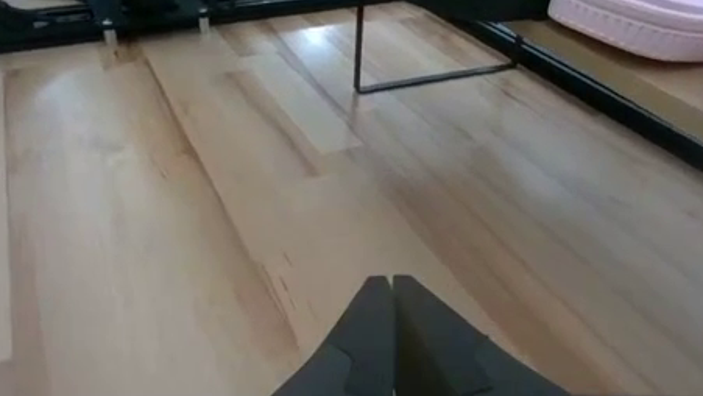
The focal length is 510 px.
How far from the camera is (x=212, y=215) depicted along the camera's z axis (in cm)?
35.9

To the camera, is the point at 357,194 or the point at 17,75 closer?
the point at 357,194

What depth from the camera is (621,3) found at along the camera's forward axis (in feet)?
0.747

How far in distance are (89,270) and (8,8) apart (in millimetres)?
379

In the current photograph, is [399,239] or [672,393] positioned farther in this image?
[399,239]

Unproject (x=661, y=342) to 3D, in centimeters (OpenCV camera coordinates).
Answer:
(18.1, 8.4, 29.4)

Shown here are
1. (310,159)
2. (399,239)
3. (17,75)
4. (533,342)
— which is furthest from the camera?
(17,75)

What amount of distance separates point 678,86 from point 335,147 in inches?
10.38

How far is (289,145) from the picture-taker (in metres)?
0.431

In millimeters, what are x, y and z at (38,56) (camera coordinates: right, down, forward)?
(-338, -152, 540)

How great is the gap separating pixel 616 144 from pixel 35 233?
473 millimetres

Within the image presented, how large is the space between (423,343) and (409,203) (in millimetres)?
308

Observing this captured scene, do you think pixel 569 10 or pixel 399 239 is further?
pixel 399 239

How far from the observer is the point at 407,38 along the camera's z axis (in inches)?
24.35

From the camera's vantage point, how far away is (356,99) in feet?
1.629

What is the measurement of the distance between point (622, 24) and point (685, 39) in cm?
2.6

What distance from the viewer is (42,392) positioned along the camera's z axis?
0.819ft

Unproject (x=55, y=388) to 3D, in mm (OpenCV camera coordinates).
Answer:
(-150, 97, 252)

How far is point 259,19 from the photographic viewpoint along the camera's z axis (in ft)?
2.119

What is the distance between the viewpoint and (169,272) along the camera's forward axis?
1.039 ft

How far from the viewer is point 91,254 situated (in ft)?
1.061

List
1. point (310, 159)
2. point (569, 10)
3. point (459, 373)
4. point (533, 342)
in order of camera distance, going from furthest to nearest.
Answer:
point (310, 159) → point (533, 342) → point (569, 10) → point (459, 373)

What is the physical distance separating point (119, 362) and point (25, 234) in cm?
13.3
